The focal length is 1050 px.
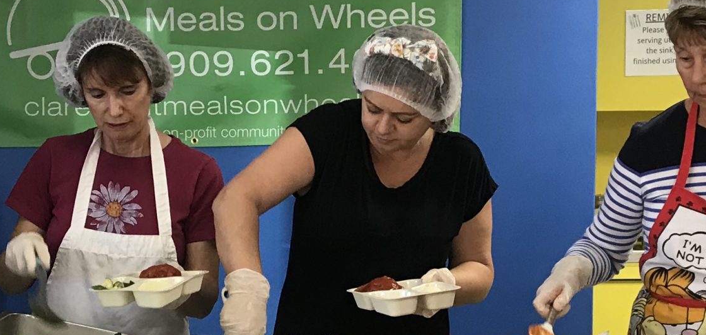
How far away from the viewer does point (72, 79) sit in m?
2.63

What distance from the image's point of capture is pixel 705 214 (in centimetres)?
232

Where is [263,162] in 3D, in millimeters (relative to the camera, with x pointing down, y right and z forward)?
(-10, -197, 2272)

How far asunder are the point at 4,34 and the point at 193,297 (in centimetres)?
164

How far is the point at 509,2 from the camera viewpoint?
358 cm

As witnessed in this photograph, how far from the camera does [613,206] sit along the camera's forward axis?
2441mm

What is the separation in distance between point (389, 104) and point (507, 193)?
154cm

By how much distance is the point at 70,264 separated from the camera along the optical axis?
8.32ft

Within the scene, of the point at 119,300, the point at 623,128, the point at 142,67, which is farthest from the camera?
the point at 623,128

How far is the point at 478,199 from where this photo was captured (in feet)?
8.03

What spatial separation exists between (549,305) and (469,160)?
0.42m

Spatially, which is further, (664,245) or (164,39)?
(164,39)

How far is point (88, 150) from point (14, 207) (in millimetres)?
236

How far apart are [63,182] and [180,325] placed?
1.51ft

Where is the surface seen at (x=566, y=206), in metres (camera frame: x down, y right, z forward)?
(0.13, 0.73, 3.66)

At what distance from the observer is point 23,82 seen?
11.9 ft

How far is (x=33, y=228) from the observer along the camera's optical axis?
2.56 m

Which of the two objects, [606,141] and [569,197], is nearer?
[569,197]

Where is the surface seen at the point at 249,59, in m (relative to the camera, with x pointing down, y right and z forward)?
(-0.38, -0.36, 3.64)

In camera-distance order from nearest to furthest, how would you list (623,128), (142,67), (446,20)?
1. (142,67)
2. (446,20)
3. (623,128)

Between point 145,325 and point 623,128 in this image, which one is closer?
point 145,325

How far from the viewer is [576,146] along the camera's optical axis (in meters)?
3.63

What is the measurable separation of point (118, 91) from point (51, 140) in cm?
33
